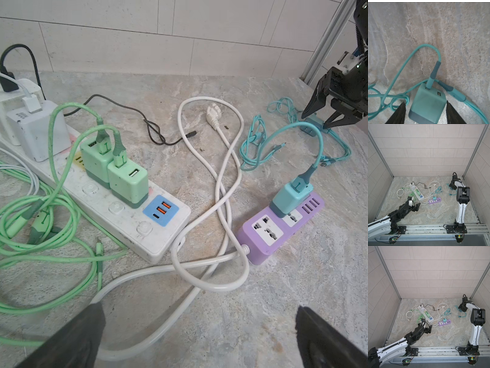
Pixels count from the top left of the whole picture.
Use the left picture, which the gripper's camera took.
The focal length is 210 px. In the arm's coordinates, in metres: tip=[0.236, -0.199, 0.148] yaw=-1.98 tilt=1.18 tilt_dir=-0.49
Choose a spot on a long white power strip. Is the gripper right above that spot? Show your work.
Long white power strip: pixel (111, 204)
Where the gripper would land: (166, 352)
Offset right in the image ≈ -0.082 m
Offset up in the image ≈ 0.130 m
Image right, in the arm's axes = (cos(yaw), sin(yaw)) = (cos(-1.98), sin(-1.98)) = (-0.398, -0.917)
Image up, in the arm's axes = (-sin(yaw), cos(yaw)) = (0.917, -0.398)
Move = offset right × image right + offset up × image up = -0.082 × (-0.398, -0.917) + 0.130 × (0.917, -0.398) = (0.152, 0.023) m
New position = tip + move = (0.236, -0.199) + (0.152, 0.023) = (0.388, -0.176) m
Distance to move = √(0.152² + 0.023²) = 0.154 m
Lined up (within 0.02 m)? 0.154 ≥ 0.02, so no
